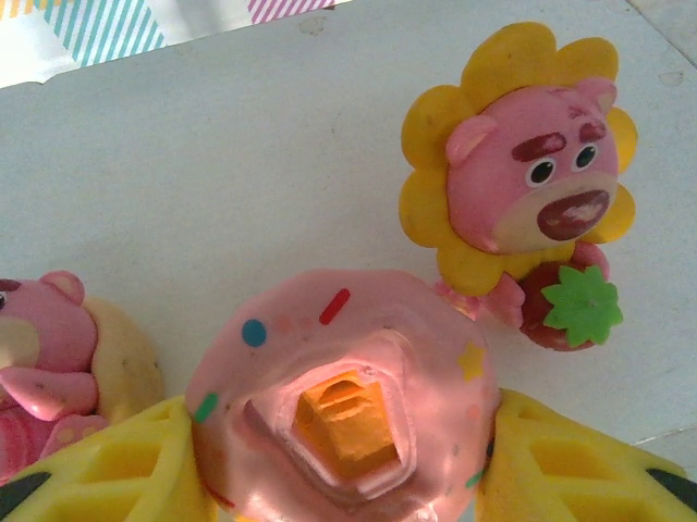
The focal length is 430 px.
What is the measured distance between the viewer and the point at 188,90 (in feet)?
0.56

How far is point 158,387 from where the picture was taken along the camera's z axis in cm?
11.3

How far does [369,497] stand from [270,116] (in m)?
0.13

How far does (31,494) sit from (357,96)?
0.486ft

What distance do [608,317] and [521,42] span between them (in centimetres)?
5.8

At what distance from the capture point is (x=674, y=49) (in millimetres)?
158

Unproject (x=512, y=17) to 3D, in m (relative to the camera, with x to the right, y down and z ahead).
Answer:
(0.070, -0.101, 0.174)

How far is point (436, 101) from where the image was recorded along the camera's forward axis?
8.4 centimetres

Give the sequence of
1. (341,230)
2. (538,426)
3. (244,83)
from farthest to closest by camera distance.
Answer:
1. (244,83)
2. (341,230)
3. (538,426)

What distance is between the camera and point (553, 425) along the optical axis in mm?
73

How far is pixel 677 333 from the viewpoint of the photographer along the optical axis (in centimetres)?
11.1

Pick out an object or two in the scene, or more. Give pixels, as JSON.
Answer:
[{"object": "pink ring donut", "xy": [344, 370]}]

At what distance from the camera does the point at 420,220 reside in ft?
0.30

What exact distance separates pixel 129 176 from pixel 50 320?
73 mm

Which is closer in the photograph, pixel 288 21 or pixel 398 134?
pixel 398 134

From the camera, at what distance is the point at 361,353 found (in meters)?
0.08

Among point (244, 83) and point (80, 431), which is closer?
point (80, 431)

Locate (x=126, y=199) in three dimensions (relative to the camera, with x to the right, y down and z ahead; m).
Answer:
(-0.075, -0.022, 0.149)
